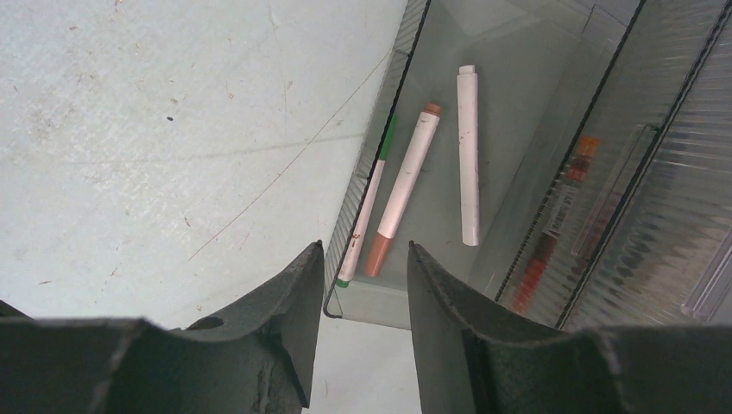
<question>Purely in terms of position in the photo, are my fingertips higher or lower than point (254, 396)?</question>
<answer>higher</answer>
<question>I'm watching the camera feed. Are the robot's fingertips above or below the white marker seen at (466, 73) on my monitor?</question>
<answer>below</answer>
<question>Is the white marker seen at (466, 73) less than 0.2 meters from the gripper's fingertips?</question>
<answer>yes</answer>
